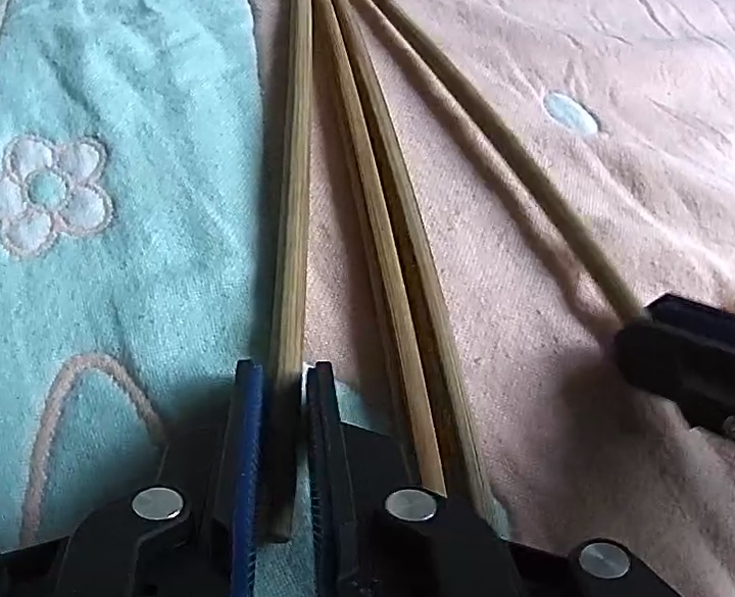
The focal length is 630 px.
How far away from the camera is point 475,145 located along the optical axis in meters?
0.188

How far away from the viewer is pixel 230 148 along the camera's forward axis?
166mm

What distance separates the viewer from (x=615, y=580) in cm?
7.0

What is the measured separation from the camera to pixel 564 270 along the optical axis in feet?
0.554

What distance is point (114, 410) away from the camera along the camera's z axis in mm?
123

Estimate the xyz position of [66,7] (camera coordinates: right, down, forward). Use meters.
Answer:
(-0.103, -0.100, 0.183)

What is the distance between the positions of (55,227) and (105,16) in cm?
8.9

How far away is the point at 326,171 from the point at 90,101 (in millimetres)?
73

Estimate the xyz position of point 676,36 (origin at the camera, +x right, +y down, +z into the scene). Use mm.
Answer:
(159, -124, 269)

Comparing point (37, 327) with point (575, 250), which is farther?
point (575, 250)

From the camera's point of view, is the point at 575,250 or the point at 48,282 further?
the point at 575,250

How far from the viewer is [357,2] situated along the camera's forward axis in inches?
8.46

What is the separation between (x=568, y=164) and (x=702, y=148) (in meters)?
0.074

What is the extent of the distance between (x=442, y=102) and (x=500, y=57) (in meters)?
0.041

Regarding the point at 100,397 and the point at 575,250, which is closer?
the point at 100,397

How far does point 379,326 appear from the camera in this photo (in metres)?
0.147

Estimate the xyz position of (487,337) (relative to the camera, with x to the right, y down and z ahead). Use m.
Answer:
(0.029, 0.010, 0.153)

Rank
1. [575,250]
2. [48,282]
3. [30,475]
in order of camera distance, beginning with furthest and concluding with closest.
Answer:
[575,250], [48,282], [30,475]

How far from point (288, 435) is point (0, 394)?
6.2 centimetres

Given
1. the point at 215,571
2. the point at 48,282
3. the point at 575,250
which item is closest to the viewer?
the point at 215,571

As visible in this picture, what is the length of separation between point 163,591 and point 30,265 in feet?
0.310

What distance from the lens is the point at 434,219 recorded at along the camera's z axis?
0.168 m

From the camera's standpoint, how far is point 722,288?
0.179 metres
